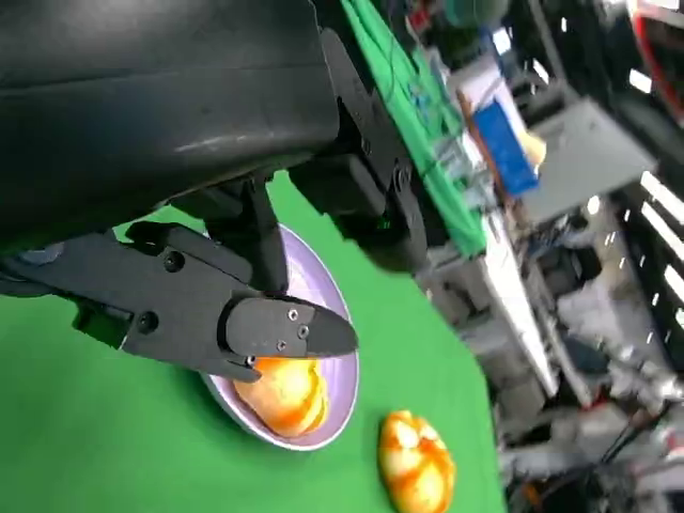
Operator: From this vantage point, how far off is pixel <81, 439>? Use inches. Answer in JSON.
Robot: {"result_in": 8.1}
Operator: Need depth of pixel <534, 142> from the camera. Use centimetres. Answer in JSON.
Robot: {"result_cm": 111.0}
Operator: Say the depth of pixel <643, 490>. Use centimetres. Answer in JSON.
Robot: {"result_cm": 223.2}
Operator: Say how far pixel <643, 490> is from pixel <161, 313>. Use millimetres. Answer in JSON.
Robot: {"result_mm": 2958}
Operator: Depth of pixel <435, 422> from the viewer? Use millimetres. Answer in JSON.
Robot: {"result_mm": 577}
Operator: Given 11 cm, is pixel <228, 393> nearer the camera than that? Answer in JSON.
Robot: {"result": false}
